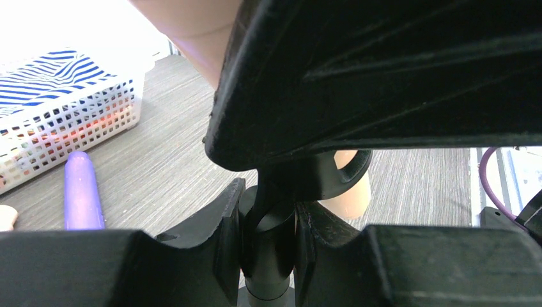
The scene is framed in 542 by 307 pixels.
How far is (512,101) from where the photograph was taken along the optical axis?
45 millimetres

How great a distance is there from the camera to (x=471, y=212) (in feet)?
1.18

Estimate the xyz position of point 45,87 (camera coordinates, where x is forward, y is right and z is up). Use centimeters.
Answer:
(41.7, -34.4, 10.4)

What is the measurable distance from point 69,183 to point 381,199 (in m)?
0.39

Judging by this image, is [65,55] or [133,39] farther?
[133,39]

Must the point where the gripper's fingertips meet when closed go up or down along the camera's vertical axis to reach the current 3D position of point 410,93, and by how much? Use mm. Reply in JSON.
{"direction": "up", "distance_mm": 29}

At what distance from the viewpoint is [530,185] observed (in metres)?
0.41

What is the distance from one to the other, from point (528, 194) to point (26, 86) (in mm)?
754

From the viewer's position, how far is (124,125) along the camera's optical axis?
1.419 feet

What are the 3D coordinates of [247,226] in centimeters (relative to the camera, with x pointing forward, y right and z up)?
(10.9, -0.9, -2.8)

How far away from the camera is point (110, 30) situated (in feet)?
1.95

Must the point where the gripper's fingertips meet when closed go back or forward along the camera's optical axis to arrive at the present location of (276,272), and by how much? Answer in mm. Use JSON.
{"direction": "back", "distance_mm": 28}

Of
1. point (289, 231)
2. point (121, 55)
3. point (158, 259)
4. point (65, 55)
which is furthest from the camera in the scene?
point (65, 55)

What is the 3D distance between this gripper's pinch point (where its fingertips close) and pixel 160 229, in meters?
0.21

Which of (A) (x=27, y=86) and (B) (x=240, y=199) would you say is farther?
(A) (x=27, y=86)

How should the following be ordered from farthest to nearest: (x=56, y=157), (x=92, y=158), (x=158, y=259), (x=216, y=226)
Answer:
(x=92, y=158) > (x=56, y=157) > (x=216, y=226) > (x=158, y=259)

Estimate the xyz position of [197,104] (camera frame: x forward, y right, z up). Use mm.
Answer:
(530, -141, 97)

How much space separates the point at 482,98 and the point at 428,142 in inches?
0.44

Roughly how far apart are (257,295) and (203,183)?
250 millimetres

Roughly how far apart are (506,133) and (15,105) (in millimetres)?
508

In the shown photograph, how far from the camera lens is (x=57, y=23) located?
507 mm

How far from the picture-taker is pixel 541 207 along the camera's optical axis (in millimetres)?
239

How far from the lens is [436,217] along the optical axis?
34.9cm

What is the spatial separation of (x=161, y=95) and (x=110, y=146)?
17.3 centimetres

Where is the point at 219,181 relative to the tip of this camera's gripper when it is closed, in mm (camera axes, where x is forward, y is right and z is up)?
(226, -67, -18)

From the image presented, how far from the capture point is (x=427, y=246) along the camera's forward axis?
0.03 metres

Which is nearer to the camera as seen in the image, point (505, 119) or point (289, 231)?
point (505, 119)
